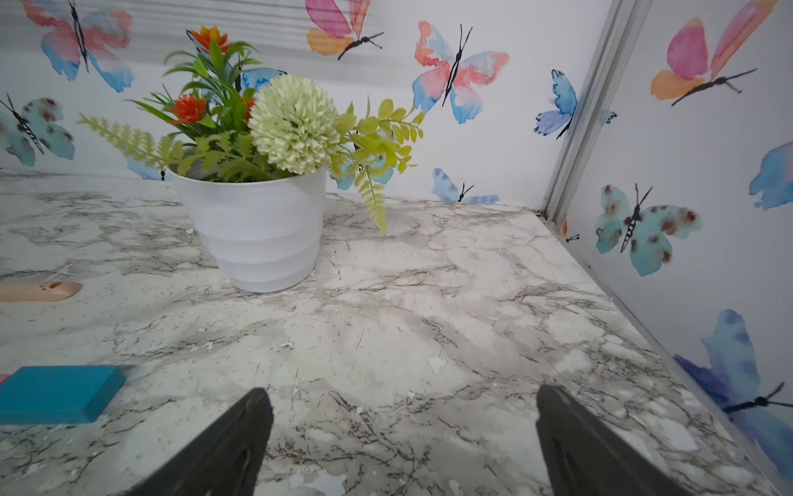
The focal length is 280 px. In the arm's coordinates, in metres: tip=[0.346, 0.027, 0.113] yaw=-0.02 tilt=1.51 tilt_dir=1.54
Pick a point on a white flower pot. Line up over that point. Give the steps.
White flower pot: at (257, 232)
Spot straight below the gripper: below the picture
Offset right in the picture ≈ -0.115 m
Offset up in the picture ≈ 0.145 m
Picture right, in the arm's axes = (cos(yaw), sin(yaw)) = (cos(-0.02), sin(-0.02)) = (1.000, -0.020)
Picture up, in the arm's axes = (-sin(yaw), cos(yaw)) = (0.020, 1.000)
Move = offset right * picture right + offset up * picture up = -0.115 * (1.000, -0.020) + 0.145 * (0.020, 1.000) = (-0.112, 0.147) m
Goal = tip + move = (0.346, 0.027) + (-0.112, 0.147) = (0.234, 0.174) m
Length of the move = sqrt((-0.112)^2 + 0.147^2) = 0.185 m
Already lined up (within 0.02 m)? 0.185 >= 0.02, so no
